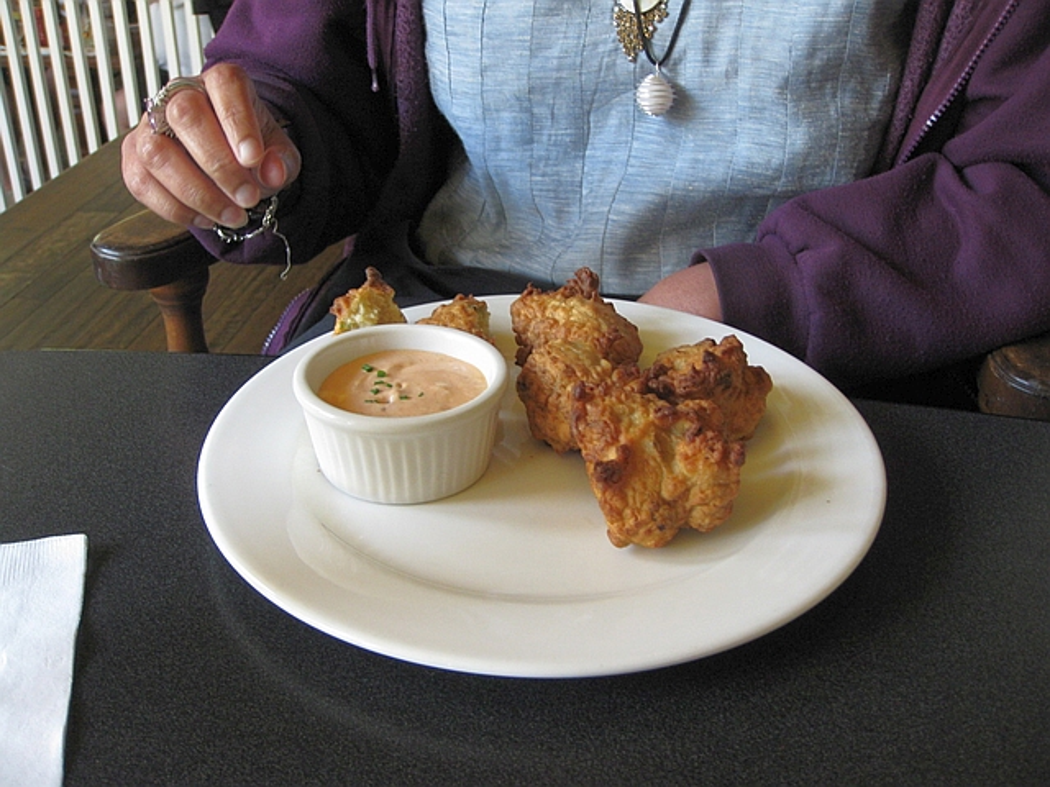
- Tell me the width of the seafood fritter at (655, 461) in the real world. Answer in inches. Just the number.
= 2.1
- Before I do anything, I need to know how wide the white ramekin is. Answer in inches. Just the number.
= 2.7
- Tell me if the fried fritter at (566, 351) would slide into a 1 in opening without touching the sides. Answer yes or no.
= No
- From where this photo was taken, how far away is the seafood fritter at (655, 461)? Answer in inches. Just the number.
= 18.6
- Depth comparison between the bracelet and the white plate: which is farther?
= bracelet
